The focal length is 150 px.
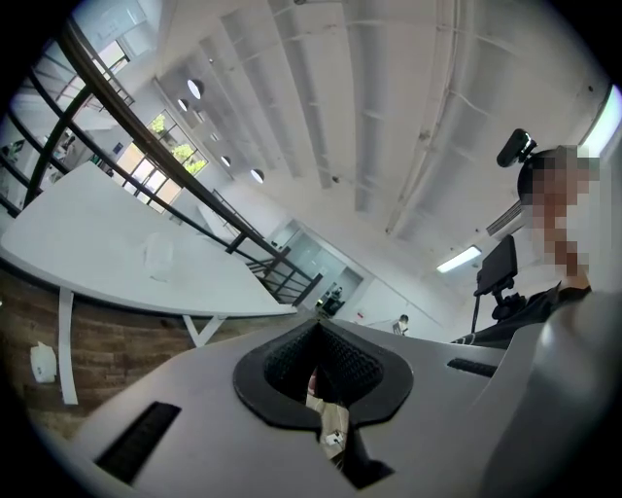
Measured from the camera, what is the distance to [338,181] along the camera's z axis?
3299 mm

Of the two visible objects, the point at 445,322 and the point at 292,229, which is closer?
the point at 445,322

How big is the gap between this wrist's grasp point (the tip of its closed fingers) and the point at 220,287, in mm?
713

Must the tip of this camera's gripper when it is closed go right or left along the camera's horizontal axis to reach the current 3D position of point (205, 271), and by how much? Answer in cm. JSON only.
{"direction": "left", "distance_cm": 55.0}

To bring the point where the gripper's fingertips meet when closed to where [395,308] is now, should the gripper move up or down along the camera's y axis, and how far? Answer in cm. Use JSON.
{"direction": "down", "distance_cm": 162.1}

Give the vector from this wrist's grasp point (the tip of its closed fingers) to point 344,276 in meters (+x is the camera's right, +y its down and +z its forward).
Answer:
(1.350, 1.215, 6.623)

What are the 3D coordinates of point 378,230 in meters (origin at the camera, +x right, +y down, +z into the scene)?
(2.104, -0.652, 4.678)

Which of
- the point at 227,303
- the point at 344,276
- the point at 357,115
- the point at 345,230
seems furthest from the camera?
the point at 344,276

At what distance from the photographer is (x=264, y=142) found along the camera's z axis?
195.77 inches

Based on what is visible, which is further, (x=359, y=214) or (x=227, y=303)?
(x=359, y=214)

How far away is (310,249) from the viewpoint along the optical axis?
23.055ft

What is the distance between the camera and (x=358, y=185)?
392.8cm

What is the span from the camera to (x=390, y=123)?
2042mm

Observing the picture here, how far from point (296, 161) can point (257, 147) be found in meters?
1.960

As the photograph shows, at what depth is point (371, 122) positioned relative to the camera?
2283 mm

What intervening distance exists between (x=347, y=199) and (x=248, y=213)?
4.336 m

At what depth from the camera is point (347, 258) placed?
6.157 meters

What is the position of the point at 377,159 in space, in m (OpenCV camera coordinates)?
(1.436, -2.096, 2.954)

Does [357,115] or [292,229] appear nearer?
[357,115]

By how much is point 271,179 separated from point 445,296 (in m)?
8.258

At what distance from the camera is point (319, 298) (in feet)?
20.532

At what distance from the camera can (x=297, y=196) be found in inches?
230.95

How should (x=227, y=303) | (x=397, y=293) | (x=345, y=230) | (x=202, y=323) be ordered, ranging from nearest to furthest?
(x=227, y=303) < (x=202, y=323) < (x=397, y=293) < (x=345, y=230)

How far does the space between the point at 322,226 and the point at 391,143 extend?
332.7cm

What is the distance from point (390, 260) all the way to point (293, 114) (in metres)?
5.203

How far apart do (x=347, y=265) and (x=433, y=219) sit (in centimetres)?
404.0

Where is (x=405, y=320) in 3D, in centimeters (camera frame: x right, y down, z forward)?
(208.4, 164.0, 290.8)
